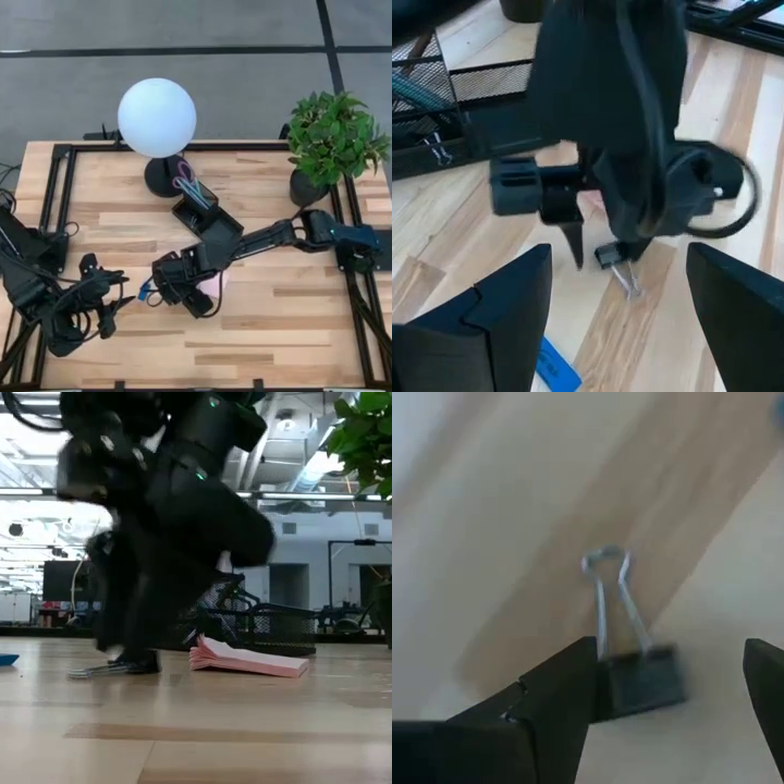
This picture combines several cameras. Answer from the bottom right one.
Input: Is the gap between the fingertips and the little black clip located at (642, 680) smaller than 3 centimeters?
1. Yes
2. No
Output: 1
